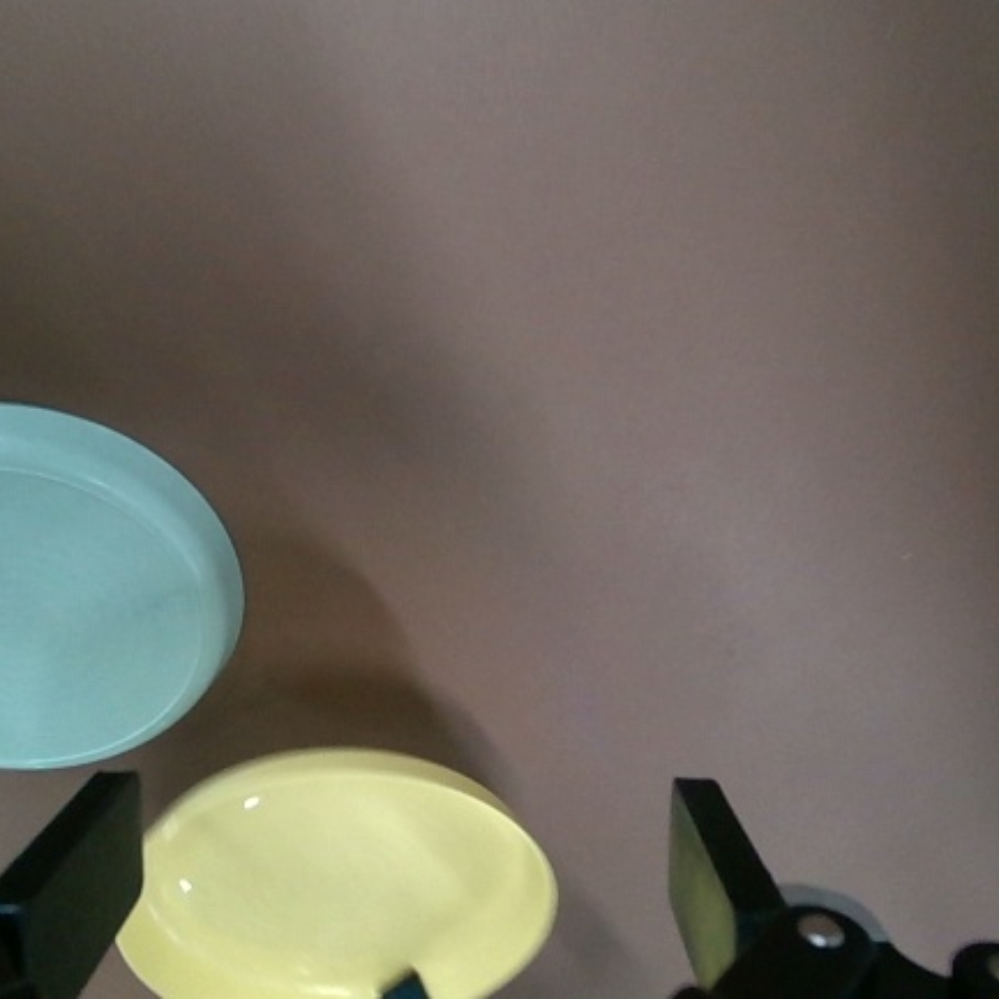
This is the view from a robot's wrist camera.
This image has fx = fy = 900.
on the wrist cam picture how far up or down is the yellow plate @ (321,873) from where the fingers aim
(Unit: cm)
Down: 14.2 cm
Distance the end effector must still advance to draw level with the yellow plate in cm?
Around 21.8 cm
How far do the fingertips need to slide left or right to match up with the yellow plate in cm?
Left: 5.3 cm
